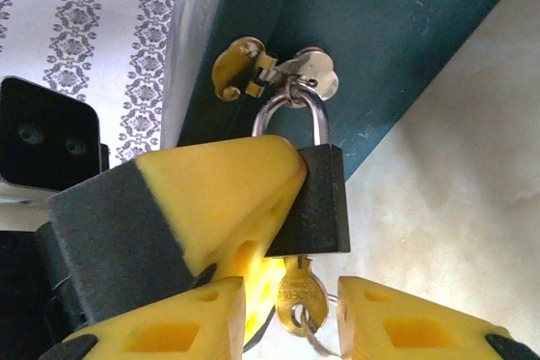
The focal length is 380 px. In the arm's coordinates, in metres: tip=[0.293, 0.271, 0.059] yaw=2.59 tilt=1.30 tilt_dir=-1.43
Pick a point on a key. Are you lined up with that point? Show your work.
Key: pixel (301, 292)
Spot straight below the gripper: (292, 295)
Offset right in the picture ≈ -0.001 m
Offset up in the picture ≈ 0.000 m
Picture right, in the arm's axes = (cos(yaw), sin(yaw)) = (cos(2.59), sin(2.59)) = (-0.852, 0.524)
Picture up, in the arm's axes = (-sin(yaw), cos(yaw)) = (-0.524, -0.852)
Move = offset right * picture right + offset up * picture up = -0.001 * (-0.852, 0.524) + 0.000 * (-0.524, -0.852) = (0.001, -0.001) m
Target = tip + move = (0.293, 0.271) + (0.001, -0.001) = (0.294, 0.270) m
Distance to move = sqrt(0.001^2 + (-0.001)^2) = 0.001 m
Lined up (within 0.02 m)? 0.001 < 0.02, so yes
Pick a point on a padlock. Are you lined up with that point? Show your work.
Padlock: pixel (315, 227)
Spot straight below the gripper: (292, 295)
Offset right in the picture ≈ 0.005 m
Offset up in the picture ≈ 0.016 m
Picture right, in the arm's axes = (cos(yaw), sin(yaw)) = (cos(2.59), sin(2.59)) = (-0.852, 0.524)
Picture up, in the arm's axes = (-sin(yaw), cos(yaw)) = (-0.524, -0.852)
Move = offset right * picture right + offset up * picture up = 0.005 * (-0.852, 0.524) + 0.016 * (-0.524, -0.852) = (-0.013, -0.011) m
Target = tip + move = (0.293, 0.271) + (-0.013, -0.011) = (0.280, 0.260) m
Distance to move = sqrt((-0.013)^2 + (-0.011)^2) = 0.017 m
Lined up (within 0.02 m)? 0.017 < 0.02, so yes
